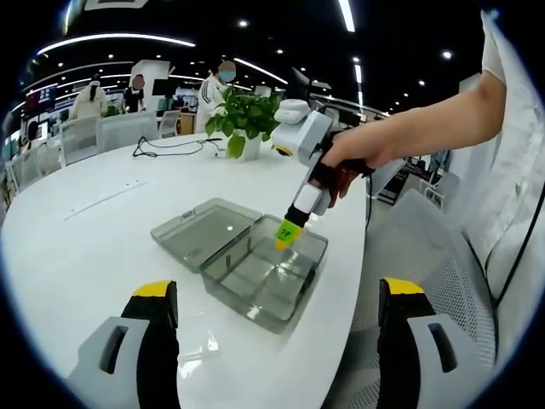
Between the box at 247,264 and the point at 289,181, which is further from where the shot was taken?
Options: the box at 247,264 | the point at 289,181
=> the point at 289,181
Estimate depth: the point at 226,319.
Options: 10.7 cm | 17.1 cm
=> 17.1 cm
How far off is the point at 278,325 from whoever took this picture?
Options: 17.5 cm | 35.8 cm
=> 17.5 cm
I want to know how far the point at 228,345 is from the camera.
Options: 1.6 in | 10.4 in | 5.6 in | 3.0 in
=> 5.6 in
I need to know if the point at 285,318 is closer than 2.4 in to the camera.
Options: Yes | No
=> No
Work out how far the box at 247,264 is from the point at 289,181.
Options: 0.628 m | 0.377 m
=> 0.377 m
